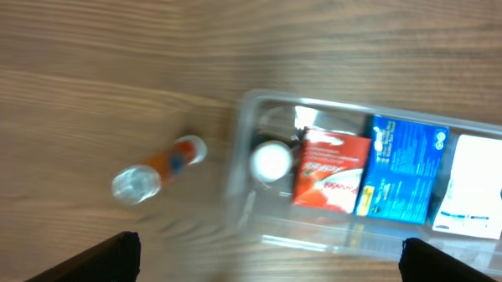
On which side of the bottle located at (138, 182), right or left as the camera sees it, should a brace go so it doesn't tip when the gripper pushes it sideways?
left

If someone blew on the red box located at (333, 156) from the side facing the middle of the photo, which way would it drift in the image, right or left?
right

